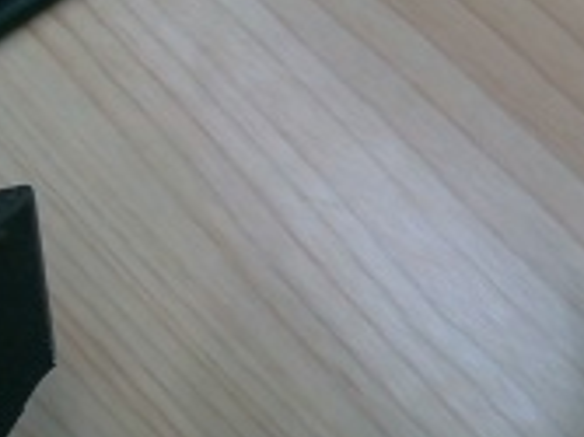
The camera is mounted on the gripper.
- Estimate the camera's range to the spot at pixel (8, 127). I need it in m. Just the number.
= 0.138
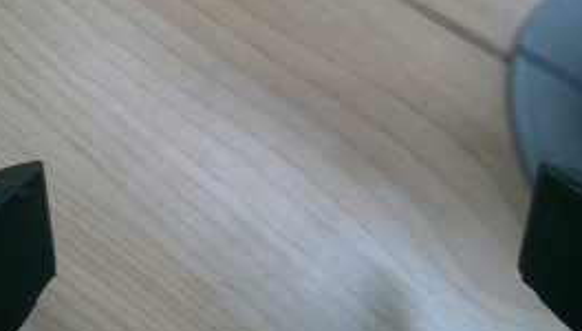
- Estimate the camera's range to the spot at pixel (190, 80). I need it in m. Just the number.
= 0.155
